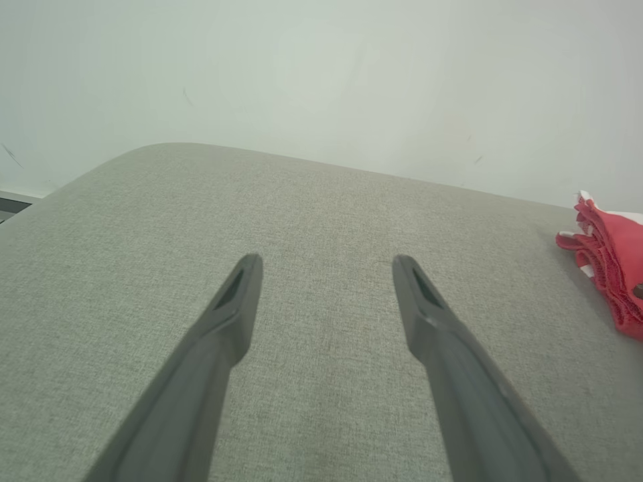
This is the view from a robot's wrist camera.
**Question:** At what distance from the camera does the spot at pixel [598, 337] appear in mm?
**Answer:** around 248 mm

**Question:** At what distance from the camera does the garment at [637, 248] appear in mm?
**Answer:** around 261 mm

**Question:** At what distance from the camera does the spot at pixel [317, 77] appear in mm?
**Answer:** around 576 mm

**Question:** At what distance from the camera does the spot at pixel [186, 385] appear in mm?
**Answer:** around 64 mm

**Question:** At what distance from the camera does the spot at pixel [436, 100] appear in mm?
**Answer:** around 578 mm

**Question:** At what distance from the camera does the spot at pixel [235, 437] appear in mm?
**Answer:** around 171 mm

**Question:** the spot at pixel [311, 177] further than 1000 mm from cam
**Answer:** no

**Question:** Would you say the spot at pixel [479, 377] lies more than 40 mm from where the camera is?
**Answer:** yes

